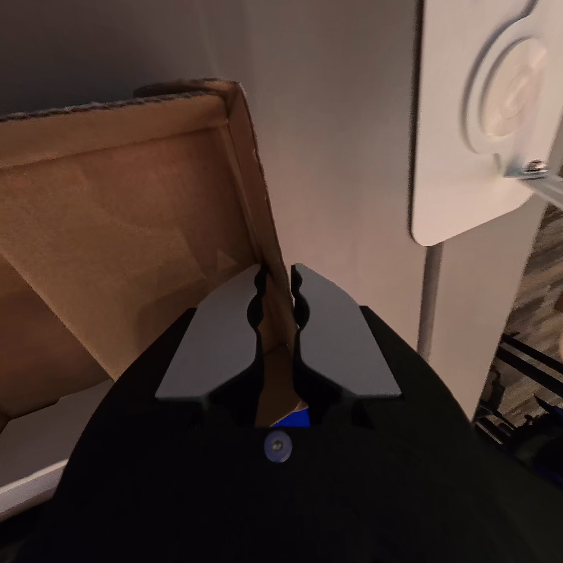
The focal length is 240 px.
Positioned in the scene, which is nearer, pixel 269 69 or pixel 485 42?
pixel 269 69

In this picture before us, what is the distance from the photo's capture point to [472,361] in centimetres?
40.5

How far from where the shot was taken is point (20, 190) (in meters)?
0.085

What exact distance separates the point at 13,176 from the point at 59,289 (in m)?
0.044

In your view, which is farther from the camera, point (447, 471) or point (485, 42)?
point (485, 42)

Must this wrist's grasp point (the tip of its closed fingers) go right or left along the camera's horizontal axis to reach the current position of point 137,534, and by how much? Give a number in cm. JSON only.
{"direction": "left", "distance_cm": 2.2}

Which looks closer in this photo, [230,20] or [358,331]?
[358,331]

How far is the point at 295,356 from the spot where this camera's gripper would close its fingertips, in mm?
76

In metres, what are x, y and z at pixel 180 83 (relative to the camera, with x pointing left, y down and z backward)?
(0.039, -0.076, -0.090)

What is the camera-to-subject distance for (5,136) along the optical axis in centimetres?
7.0

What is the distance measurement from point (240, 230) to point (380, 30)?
0.506 feet

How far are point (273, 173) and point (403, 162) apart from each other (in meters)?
0.112

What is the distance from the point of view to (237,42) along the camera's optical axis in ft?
0.416

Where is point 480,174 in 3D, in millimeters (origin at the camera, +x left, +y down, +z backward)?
(-185, -99, -220)

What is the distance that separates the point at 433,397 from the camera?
0.063 m

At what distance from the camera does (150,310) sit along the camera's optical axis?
0.398 ft

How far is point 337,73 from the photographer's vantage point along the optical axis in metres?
0.149

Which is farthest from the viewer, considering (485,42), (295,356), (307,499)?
(485,42)

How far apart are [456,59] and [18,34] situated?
0.251 metres

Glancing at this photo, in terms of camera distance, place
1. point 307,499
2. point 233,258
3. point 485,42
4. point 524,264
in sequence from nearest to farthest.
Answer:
point 307,499 < point 233,258 < point 485,42 < point 524,264

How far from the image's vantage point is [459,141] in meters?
0.197

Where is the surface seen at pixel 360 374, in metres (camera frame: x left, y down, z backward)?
(-0.023, 0.027, -0.069)

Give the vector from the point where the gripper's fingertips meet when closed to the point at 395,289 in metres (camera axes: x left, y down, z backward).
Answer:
(-0.126, 0.016, -0.112)

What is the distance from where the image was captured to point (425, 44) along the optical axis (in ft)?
0.509

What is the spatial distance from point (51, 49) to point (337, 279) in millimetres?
220

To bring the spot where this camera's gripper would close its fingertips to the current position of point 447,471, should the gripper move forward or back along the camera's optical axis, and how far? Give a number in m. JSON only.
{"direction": "back", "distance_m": 0.096}

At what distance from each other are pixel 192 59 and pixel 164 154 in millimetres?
67
